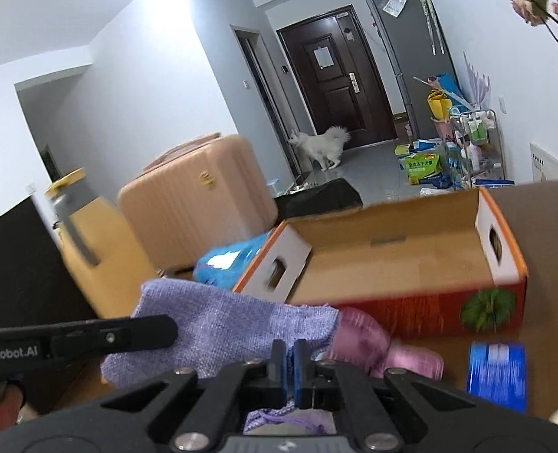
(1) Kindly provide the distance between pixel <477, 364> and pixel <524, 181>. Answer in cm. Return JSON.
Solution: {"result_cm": 159.2}
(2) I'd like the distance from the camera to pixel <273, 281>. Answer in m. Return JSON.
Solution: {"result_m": 0.446}
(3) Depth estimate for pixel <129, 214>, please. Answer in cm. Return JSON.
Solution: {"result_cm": 66.0}
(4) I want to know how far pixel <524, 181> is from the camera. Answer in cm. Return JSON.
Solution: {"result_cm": 130.5}
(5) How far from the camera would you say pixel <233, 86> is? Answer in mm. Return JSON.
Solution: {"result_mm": 2871}
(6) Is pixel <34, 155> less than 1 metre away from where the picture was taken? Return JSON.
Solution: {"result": false}
